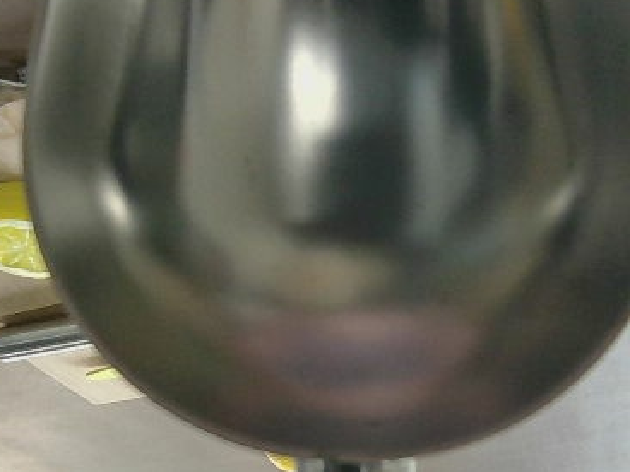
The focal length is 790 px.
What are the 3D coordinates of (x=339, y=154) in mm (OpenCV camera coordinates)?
(2, -8, 78)

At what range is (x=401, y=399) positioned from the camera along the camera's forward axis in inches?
3.58

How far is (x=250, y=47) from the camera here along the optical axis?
0.252 ft

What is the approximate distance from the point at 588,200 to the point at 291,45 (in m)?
0.039

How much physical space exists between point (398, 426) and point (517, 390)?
1.6 centimetres

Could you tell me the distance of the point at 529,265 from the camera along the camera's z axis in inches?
3.46

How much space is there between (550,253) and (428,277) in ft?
0.051

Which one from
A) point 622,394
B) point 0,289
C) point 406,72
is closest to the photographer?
point 406,72

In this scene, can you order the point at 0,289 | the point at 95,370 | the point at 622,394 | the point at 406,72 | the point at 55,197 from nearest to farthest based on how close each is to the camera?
the point at 406,72 < the point at 55,197 < the point at 0,289 < the point at 95,370 < the point at 622,394

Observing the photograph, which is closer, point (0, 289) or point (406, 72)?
point (406, 72)

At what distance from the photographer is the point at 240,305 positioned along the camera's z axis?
0.279 feet

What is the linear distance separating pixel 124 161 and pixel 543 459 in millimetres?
831

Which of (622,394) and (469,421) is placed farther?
(622,394)

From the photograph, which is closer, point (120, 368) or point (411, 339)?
point (411, 339)

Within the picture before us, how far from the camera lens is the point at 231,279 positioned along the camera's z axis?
0.276 feet

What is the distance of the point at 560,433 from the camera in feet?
2.530

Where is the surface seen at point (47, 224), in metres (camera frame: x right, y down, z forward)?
(-0.034, -0.001, 0.101)

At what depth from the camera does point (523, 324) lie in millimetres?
91

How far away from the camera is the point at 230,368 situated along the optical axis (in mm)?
91

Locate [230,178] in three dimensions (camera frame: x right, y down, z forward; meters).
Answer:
(-0.009, -0.006, 0.080)

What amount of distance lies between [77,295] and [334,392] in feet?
0.119

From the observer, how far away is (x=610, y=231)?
0.095 metres
